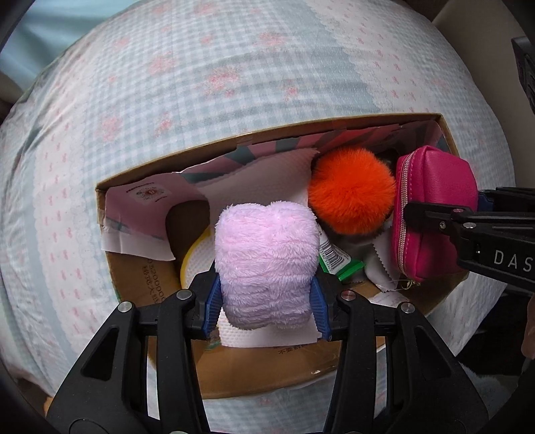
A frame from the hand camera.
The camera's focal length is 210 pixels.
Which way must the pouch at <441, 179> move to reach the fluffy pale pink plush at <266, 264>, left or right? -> left
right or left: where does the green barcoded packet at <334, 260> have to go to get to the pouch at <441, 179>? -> right
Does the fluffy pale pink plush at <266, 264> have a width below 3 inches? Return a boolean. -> true
